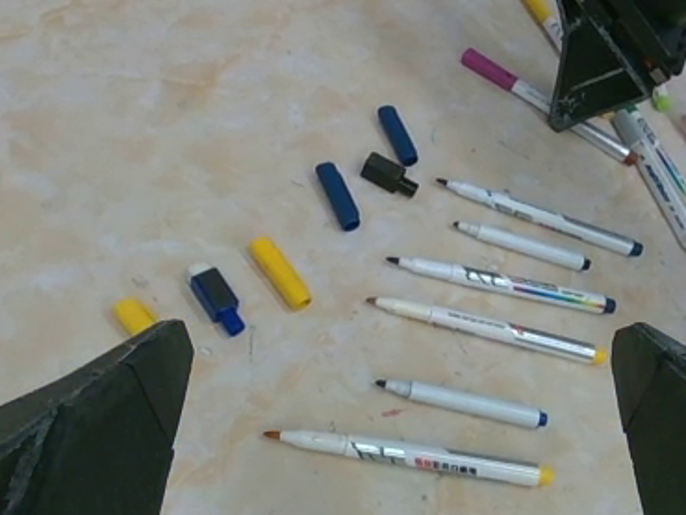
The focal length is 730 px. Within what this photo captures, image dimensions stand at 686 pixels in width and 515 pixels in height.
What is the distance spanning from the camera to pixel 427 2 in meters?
0.543

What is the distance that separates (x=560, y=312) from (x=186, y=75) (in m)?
0.260

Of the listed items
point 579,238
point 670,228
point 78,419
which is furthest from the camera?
point 670,228

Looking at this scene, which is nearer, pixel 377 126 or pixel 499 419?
pixel 499 419

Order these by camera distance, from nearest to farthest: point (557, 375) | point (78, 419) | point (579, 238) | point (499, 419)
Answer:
point (78, 419) → point (499, 419) → point (557, 375) → point (579, 238)

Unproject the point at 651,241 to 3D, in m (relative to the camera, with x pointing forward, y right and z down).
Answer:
(0.454, 0.200, -0.010)

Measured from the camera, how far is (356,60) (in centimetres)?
48.5

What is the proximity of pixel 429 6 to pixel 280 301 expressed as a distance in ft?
0.954

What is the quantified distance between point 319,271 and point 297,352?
49 mm

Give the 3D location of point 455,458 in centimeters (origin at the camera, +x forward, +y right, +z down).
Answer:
(32.8, 5.1, 9.2)

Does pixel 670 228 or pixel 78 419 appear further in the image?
pixel 670 228

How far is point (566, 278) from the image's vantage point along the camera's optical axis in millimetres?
418

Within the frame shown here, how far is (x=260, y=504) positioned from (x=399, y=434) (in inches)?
2.83

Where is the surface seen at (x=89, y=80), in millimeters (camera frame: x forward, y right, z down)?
(419, -142, -100)

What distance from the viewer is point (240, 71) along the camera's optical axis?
17.78 inches

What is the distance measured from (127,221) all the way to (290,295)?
3.56 inches

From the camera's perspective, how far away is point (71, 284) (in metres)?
0.344

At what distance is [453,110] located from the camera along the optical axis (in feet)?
1.572

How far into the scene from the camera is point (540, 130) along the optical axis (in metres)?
0.490

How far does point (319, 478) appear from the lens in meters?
0.319

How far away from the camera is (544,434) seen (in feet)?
1.167

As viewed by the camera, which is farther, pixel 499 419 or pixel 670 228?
pixel 670 228

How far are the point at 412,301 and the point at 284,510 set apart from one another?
0.128m
